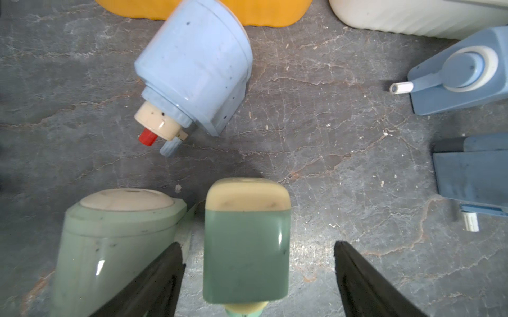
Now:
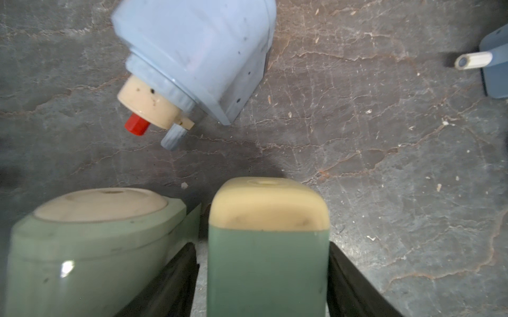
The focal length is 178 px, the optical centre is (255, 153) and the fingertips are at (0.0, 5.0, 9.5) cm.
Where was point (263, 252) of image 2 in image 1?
[244, 226]
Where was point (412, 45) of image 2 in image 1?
[360, 74]
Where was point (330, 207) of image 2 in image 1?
[299, 201]
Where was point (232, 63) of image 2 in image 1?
[221, 95]
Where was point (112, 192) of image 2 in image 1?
[132, 191]
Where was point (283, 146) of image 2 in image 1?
[261, 153]
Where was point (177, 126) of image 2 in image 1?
[175, 138]
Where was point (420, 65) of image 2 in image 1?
[366, 89]
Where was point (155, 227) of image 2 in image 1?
[169, 217]
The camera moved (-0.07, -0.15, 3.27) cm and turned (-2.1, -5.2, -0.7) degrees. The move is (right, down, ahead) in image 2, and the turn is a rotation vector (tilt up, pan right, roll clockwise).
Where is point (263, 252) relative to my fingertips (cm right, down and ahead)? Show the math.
Match in image 1: (244, 226)
Lens distortion: small
Without the rotation = (244, 226) rotated by (2.1, 5.2, 0.7) degrees = (259, 218)
Parallax in y = 218 − 252 = -34 px
Pixels from centre = 218 − 153 = 65 px
Depth = (focal length × move down − pixels from centre × move ahead) ÷ parallax = (178 × (-0.15) − 65 × 3.27) ÷ (-34) = (-26.7 − 212.55) ÷ (-34) = -239.25 ÷ (-34) = 7.0 cm
Right of the camera ≈ 0.3 cm
Down from the camera ≈ 3.7 cm
From the fingertips = (right, down, depth) − fingertips = (0.3, 3.7, 7.0) − (0.0, 5.0, 9.5) = (0.3, -1.3, -2.5) cm
Between the fingers? no
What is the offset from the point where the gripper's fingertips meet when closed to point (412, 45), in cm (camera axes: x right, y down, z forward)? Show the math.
Match in image 1: (360, 74)
Lens distortion: small
Without the rotation = (360, 74) rotated by (2.1, 5.2, 0.7) degrees = (386, 62)
Parallax in x = 386 − 412 = -26 px
Pixels from centre = 386 − 255 = 131 px
Depth = (focal length × move right − pixels from centre × move ahead) ÷ parallax = (178 × (-0.07) − 131 × 3.27) ÷ (-26) = (-12.46 − 428.37) ÷ (-26) = -440.83 ÷ (-26) = 17.0 cm
Right of the camera ≈ 15.1 cm
Down from the camera ≈ -9.8 cm
From the fingertips = (right, down, depth) − fingertips = (15.1, -9.8, 17.0) − (0.0, 5.0, 9.5) = (15.1, -14.8, 7.5) cm
Between the fingers? no
